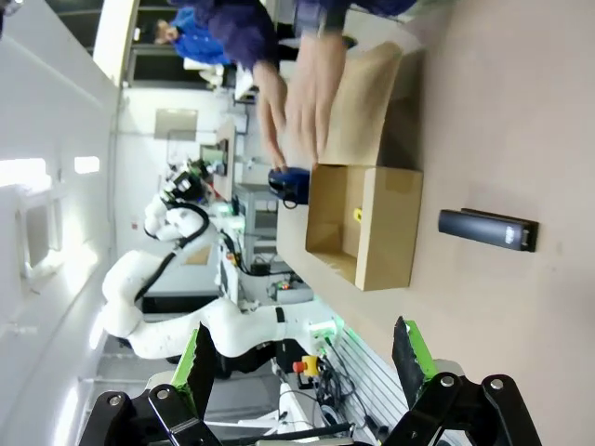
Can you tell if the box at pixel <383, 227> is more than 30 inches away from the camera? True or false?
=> false
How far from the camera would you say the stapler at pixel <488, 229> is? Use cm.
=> 32.0 centimetres or so.
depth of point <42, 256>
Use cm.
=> Looks like 250.7 centimetres.
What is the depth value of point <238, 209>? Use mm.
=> I'd say 2649 millimetres.
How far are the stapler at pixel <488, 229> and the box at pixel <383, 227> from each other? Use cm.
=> The distance is about 17.3 centimetres.
